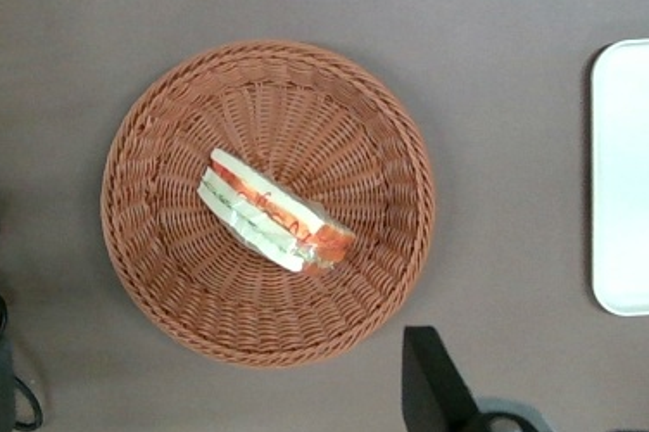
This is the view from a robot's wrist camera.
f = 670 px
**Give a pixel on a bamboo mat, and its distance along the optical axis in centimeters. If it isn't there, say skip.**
skip

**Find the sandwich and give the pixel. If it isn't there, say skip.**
x=275, y=211

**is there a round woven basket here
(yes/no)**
Yes

